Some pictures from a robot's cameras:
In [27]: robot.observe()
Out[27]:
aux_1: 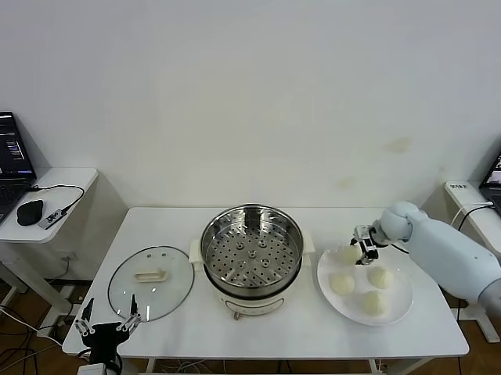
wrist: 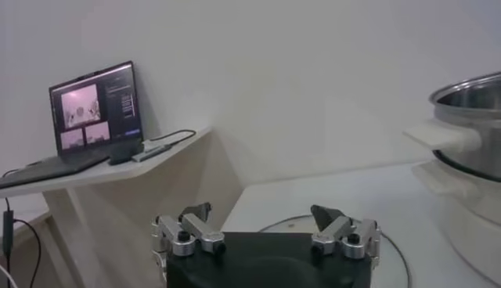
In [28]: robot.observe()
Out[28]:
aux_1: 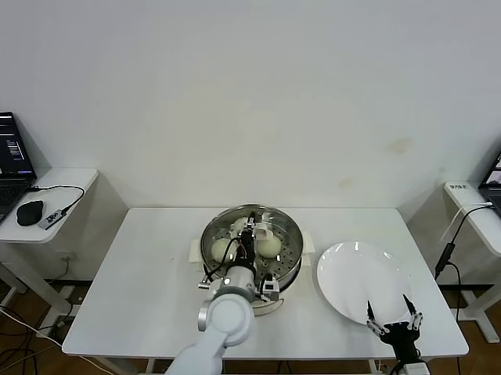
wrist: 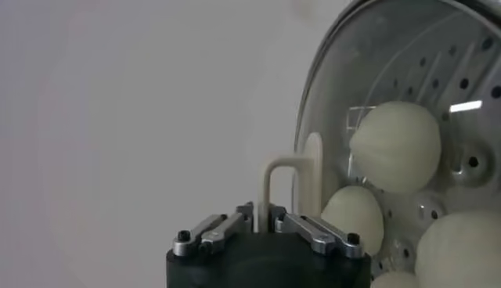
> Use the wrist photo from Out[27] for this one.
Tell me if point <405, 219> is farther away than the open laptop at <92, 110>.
No
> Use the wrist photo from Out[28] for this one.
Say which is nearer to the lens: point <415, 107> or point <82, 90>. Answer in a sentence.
Point <415, 107> is closer to the camera.
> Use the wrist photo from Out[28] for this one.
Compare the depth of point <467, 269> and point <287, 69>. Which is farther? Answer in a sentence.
It's point <287, 69>.
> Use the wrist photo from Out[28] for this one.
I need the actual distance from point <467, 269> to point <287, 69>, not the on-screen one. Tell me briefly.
17.8 in or so.
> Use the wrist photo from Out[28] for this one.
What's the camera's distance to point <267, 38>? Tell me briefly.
Approximately 20.5 in.
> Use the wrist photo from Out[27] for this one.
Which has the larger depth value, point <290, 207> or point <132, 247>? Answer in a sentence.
Point <132, 247> is the farther one.
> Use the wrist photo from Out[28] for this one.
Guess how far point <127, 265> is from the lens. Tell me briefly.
20.1 in, roughly.
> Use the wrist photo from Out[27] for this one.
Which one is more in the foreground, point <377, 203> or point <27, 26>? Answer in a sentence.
Point <377, 203> is nearer.
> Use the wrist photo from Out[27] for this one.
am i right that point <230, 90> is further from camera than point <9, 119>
No
